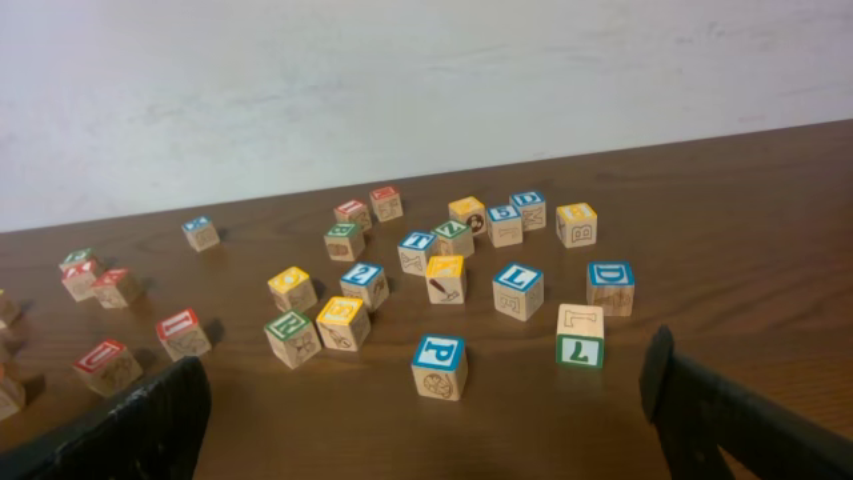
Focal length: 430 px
- the yellow-topped cube at (x=445, y=271) / the green block at (x=579, y=348) distance: 12.3 cm
- the yellow-topped cube at (x=445, y=271) - width: 3.2 cm
- nearest pick (the yellow-topped cube at (x=445, y=271), the green block at (x=579, y=348)): the green block
